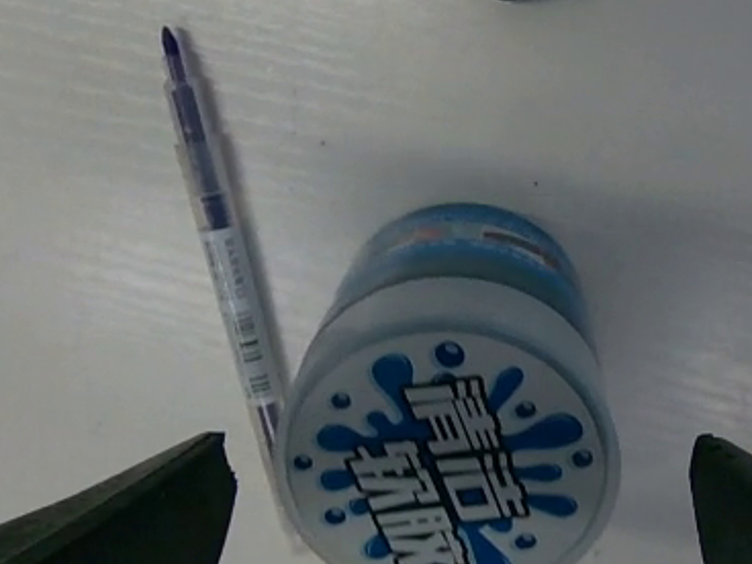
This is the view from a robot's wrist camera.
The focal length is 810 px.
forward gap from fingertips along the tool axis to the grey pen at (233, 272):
6.3 cm
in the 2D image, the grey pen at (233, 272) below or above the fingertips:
above
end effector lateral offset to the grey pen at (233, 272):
left 5.9 cm
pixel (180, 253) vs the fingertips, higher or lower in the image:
higher
